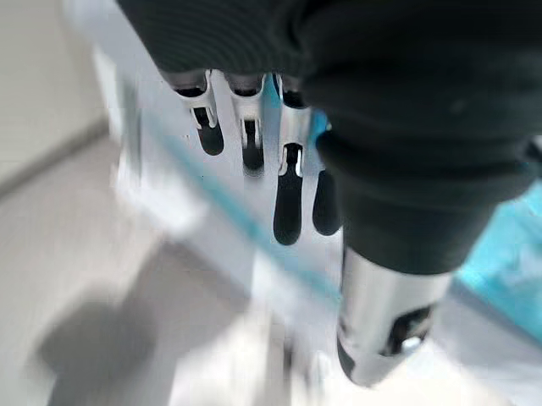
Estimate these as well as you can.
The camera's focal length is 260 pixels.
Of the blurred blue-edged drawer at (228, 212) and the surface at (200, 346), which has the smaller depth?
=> The blurred blue-edged drawer at (228, 212)
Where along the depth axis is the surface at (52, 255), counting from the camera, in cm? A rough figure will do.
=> Approx. 54 centimetres
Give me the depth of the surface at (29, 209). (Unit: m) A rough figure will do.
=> Approx. 0.55 metres
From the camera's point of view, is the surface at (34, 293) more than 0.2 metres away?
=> Yes
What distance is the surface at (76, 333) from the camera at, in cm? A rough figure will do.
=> Approx. 51 centimetres
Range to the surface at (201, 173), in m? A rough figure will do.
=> Approx. 0.29 metres
